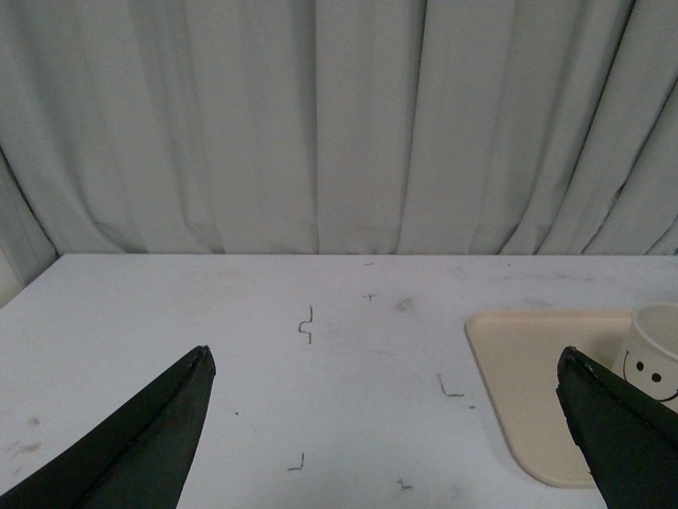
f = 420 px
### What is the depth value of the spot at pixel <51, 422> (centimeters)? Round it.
Somewhere near 39 cm.

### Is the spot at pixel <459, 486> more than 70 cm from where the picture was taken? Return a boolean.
False

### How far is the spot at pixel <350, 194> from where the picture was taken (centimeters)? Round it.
Close to 57 cm.

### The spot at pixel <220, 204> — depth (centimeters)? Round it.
I'd estimate 58 cm.

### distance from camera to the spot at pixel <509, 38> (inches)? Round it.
18 in or so.

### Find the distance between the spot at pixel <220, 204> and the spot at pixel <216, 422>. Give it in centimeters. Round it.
Close to 30 cm.

